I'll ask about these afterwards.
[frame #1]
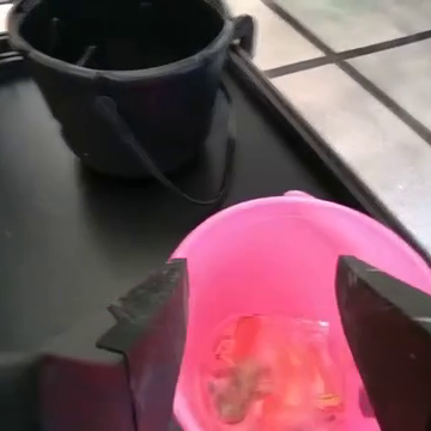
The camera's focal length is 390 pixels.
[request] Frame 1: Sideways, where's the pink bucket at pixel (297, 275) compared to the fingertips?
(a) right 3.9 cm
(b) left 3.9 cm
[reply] (a) right 3.9 cm
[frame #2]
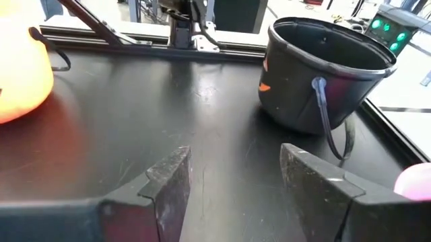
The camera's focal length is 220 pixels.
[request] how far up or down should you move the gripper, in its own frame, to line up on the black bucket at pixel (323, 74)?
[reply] Up 1.5 cm.
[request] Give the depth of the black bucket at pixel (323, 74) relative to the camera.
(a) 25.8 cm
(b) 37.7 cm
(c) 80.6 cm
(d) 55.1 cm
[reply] (a) 25.8 cm
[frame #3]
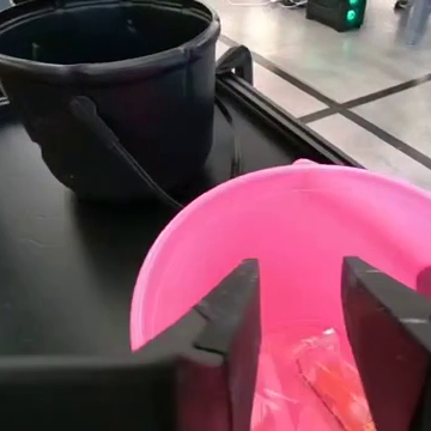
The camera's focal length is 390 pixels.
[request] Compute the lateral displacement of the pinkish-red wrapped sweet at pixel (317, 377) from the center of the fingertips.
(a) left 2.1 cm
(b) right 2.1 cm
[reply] (b) right 2.1 cm
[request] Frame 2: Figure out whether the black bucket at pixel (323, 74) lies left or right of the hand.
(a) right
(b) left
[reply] (a) right
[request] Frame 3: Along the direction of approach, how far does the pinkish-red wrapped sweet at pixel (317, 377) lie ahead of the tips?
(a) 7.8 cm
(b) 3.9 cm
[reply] (a) 7.8 cm
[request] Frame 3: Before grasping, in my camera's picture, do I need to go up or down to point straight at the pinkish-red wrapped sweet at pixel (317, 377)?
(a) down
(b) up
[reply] (a) down
